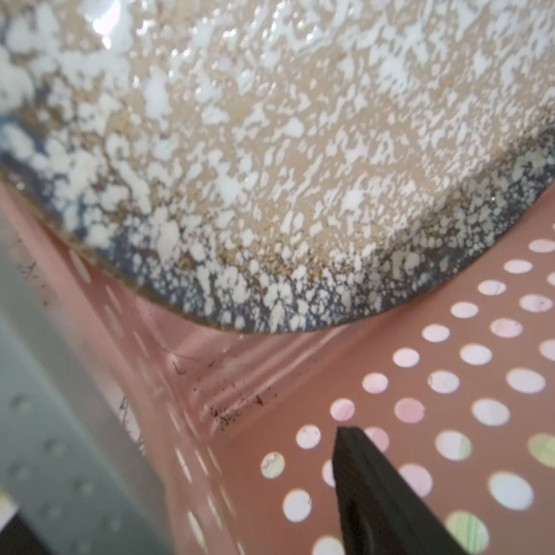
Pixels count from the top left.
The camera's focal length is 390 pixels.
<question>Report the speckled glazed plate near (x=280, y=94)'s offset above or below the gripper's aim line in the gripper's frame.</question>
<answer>Up: 7.4 cm</answer>
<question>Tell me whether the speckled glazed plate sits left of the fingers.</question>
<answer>No</answer>
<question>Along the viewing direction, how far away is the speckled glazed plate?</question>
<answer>9.4 cm</answer>
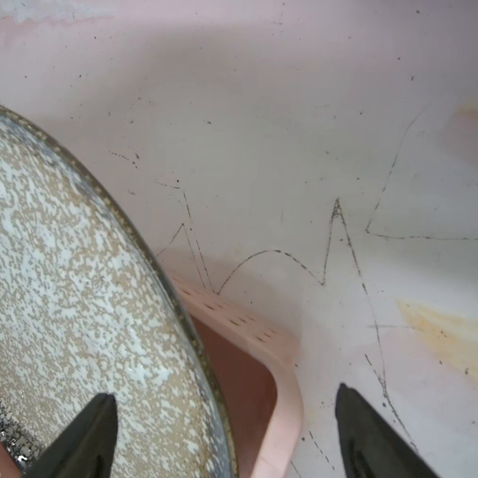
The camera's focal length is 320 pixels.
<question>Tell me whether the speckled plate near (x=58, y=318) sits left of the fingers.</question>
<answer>Yes</answer>
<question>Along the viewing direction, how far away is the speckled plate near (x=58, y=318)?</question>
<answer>16.9 cm</answer>
